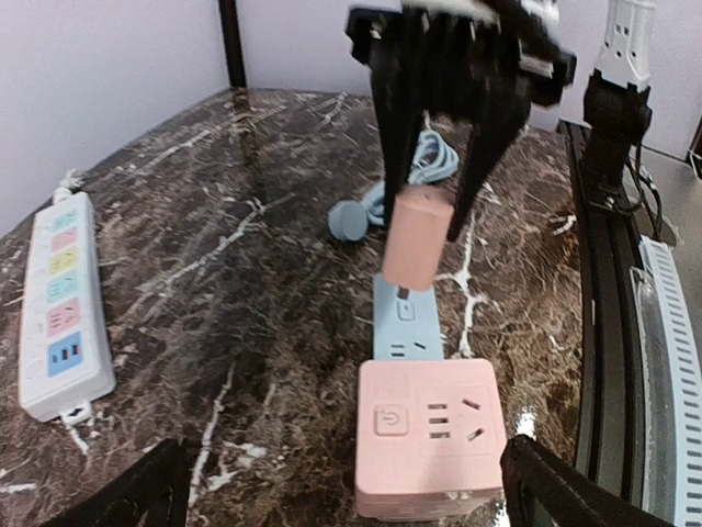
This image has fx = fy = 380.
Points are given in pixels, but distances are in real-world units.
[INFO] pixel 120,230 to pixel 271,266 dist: 0.205 m.
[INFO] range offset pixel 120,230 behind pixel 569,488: 0.322 m.
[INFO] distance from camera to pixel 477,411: 0.138 m.
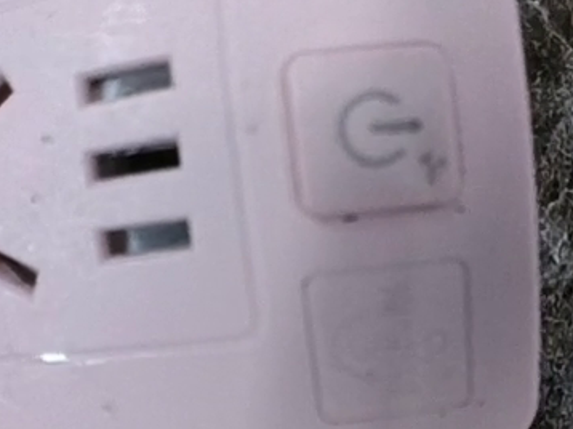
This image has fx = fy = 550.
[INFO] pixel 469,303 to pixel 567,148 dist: 0.099 m.
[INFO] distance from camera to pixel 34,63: 0.042 m.
